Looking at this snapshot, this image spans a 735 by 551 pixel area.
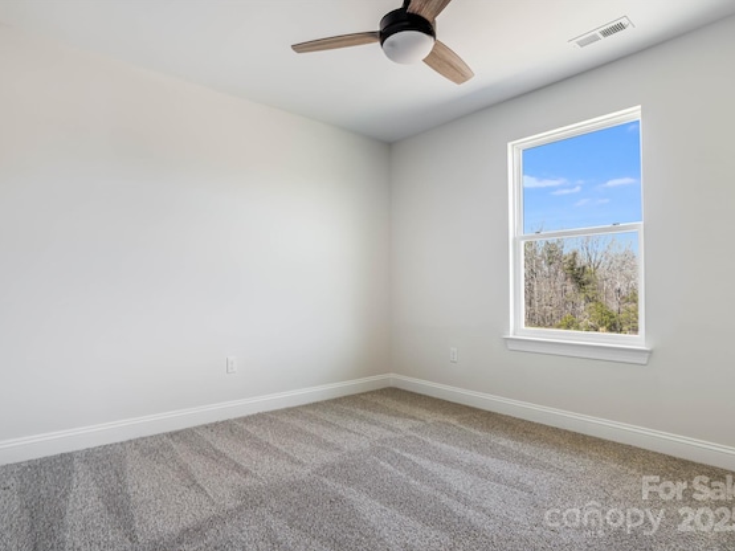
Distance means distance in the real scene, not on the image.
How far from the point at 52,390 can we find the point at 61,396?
65 millimetres

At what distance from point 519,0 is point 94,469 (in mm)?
3331

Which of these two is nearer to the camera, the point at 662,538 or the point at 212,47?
the point at 662,538

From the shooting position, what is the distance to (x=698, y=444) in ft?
7.99

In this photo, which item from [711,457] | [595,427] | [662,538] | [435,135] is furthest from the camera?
[435,135]

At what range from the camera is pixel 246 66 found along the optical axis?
109 inches

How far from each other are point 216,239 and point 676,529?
3061 mm

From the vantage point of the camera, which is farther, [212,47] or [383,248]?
[383,248]

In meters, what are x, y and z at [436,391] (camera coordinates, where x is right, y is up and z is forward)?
(0.62, -1.05, 3.83)

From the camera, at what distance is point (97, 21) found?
2.28m

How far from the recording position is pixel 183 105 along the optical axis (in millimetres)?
2957

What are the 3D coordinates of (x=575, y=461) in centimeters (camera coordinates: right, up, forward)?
(118, -106, 242)

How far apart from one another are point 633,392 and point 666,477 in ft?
1.83

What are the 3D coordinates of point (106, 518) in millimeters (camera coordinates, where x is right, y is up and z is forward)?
(-1120, -1042, 1761)

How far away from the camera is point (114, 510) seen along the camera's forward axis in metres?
1.82

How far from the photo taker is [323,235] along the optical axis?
379 cm

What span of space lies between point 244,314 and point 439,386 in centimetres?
185

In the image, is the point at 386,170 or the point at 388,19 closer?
the point at 388,19

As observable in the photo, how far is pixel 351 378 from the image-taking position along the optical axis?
3.96 meters

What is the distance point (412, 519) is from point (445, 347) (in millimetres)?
2085

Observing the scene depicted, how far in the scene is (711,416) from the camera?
2401 mm

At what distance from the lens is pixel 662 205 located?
2582 millimetres

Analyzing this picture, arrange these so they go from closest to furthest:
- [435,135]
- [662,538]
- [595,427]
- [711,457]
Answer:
[662,538]
[711,457]
[595,427]
[435,135]
